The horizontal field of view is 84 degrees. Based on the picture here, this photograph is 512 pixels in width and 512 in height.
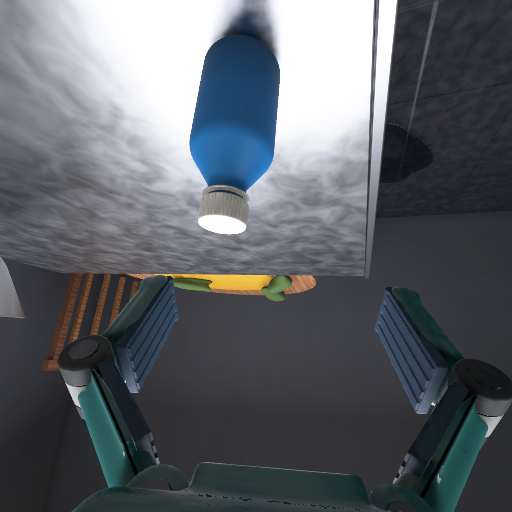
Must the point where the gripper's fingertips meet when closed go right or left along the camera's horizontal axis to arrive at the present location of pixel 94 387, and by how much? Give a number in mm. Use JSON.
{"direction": "left", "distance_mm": 57}

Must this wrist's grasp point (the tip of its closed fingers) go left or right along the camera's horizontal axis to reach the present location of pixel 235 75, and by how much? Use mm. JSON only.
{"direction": "left", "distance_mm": 23}

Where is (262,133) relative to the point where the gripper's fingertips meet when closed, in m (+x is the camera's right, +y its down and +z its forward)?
(-0.005, -0.100, 0.046)

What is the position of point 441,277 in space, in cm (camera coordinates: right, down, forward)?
(124.2, 14.4, 189.1)

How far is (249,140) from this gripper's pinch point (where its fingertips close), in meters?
0.104

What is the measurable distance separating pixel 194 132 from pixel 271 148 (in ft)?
0.168

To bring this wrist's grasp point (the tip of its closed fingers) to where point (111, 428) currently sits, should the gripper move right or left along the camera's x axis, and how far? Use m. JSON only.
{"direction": "left", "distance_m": 0.047}

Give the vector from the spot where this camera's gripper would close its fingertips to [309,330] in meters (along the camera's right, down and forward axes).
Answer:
(0.384, 0.526, 1.942)

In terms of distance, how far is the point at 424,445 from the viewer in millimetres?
66

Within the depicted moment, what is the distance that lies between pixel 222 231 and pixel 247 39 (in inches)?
5.16

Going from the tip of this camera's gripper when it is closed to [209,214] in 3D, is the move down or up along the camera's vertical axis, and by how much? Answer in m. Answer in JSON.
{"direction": "up", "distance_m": 0.047}

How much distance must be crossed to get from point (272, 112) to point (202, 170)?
0.062 metres

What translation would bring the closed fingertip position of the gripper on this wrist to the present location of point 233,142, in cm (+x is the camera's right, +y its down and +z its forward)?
(-2.3, -9.2, 4.0)

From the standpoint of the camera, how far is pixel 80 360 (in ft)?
0.281

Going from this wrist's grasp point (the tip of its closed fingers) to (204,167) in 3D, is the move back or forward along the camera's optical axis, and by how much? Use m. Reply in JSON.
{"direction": "forward", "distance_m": 0.051}

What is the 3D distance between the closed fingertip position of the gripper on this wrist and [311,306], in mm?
2061

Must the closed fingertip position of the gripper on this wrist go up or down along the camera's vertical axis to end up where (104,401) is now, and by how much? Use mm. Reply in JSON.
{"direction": "down", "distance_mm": 17}

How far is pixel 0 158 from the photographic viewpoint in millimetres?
378

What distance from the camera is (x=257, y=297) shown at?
2288mm

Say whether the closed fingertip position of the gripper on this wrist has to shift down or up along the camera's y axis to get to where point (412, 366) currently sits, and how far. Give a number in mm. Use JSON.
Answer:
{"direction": "down", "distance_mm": 18}
